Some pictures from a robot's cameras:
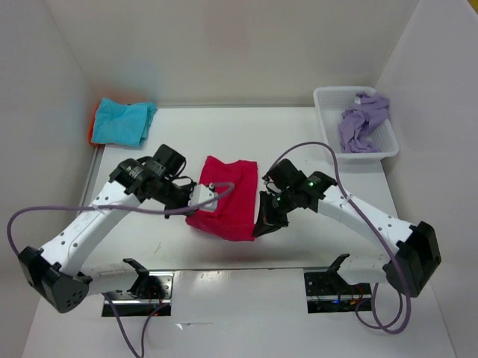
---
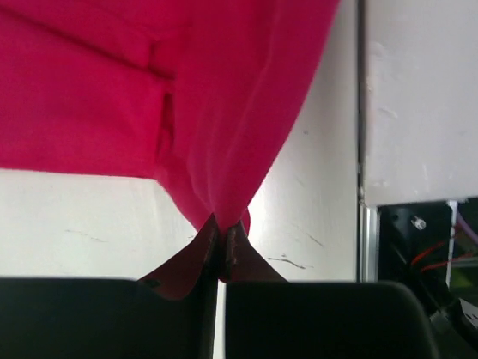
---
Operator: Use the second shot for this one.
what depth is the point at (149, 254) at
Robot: I'd estimate 364 millimeters.
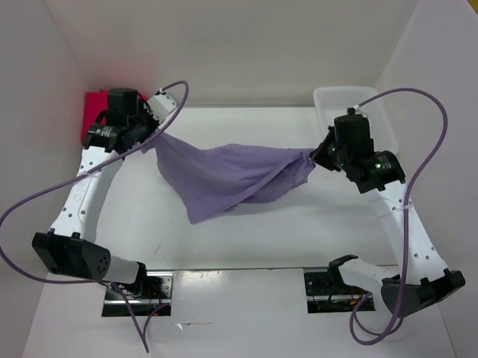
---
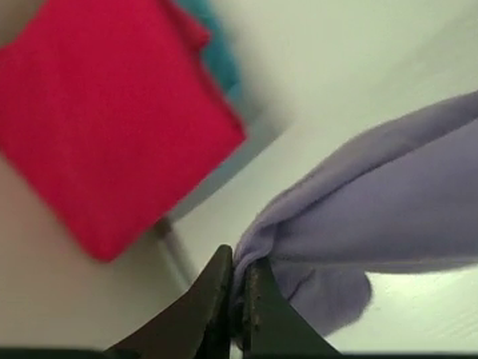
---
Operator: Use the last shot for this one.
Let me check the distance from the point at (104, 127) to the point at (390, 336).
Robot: About 314 millimeters apart.
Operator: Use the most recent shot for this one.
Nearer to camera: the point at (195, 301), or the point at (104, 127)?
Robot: The point at (195, 301) is nearer.
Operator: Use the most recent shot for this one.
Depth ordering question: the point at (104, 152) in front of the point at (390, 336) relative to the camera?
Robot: Nope
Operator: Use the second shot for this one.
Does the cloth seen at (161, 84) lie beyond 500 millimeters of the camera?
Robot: Nope
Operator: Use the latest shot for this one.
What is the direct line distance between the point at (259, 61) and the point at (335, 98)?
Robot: It comes to 85 millimeters.
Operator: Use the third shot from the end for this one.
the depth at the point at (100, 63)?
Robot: That's 305 millimeters.
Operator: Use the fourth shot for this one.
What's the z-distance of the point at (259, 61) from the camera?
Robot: Estimated at 482 millimeters.
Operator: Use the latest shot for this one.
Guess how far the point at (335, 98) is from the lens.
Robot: Looks like 439 millimeters.
